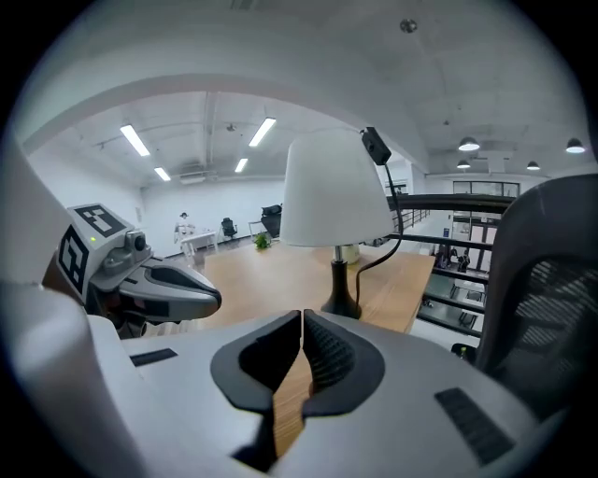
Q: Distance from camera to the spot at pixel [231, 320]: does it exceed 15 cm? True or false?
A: True
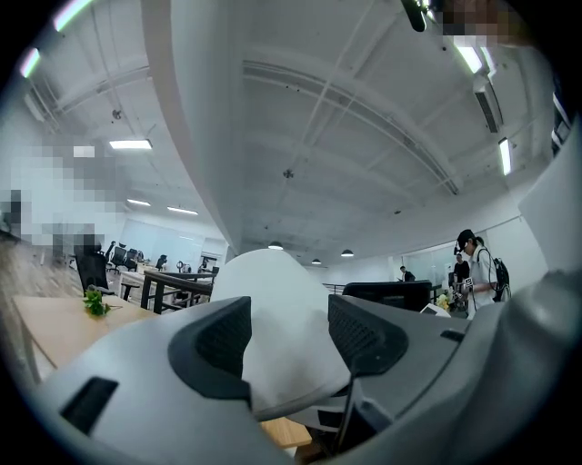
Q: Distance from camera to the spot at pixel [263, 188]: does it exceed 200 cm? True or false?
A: True
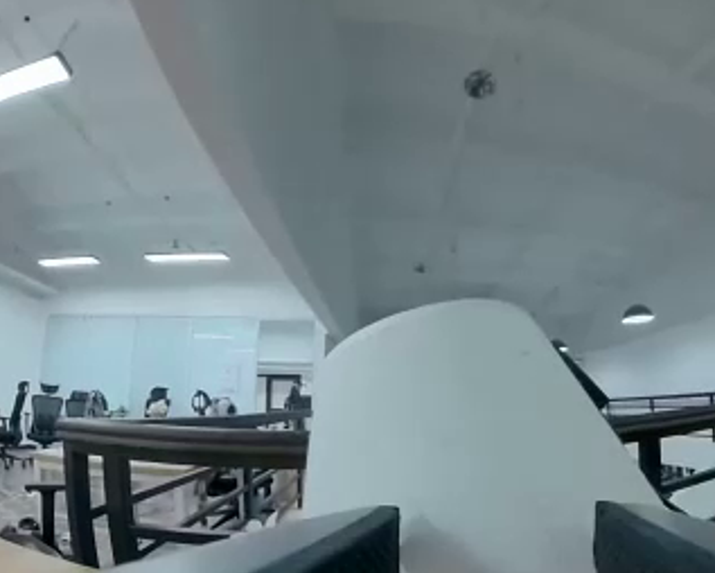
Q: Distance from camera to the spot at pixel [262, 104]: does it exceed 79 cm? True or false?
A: True
